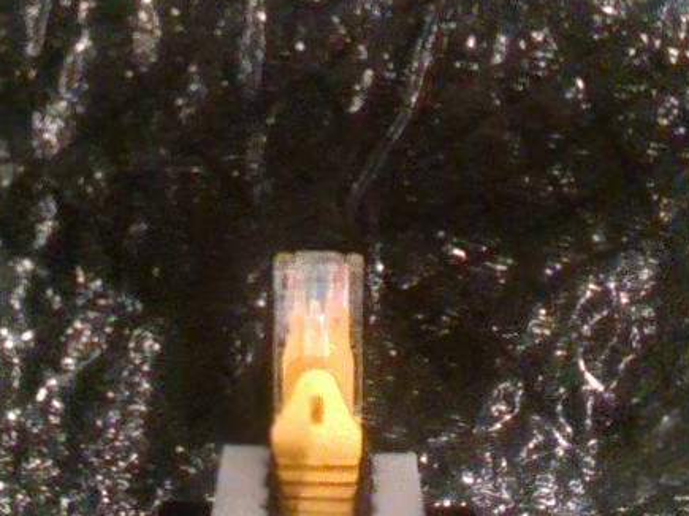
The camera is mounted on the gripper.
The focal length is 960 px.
The black bubble mat @ column 2, row 201 is less than 200 mm from camera, true? -> Yes.
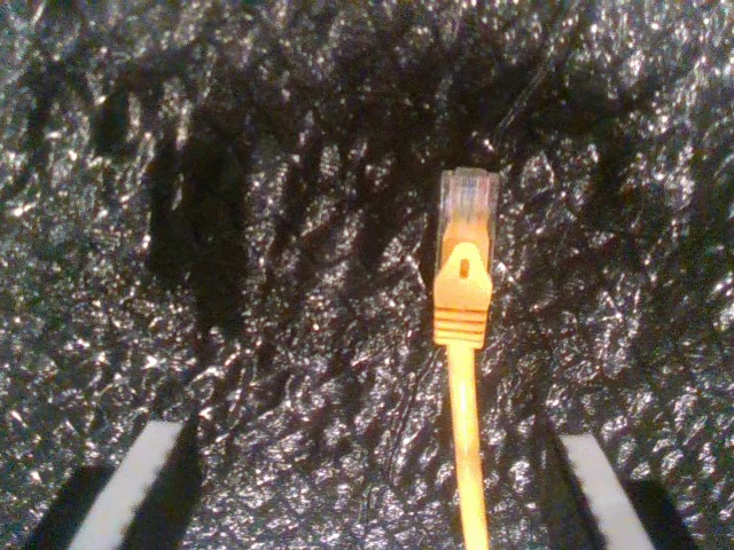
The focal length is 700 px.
The black bubble mat @ column 231, row 229 is less than 100 mm from camera, true? -> No.
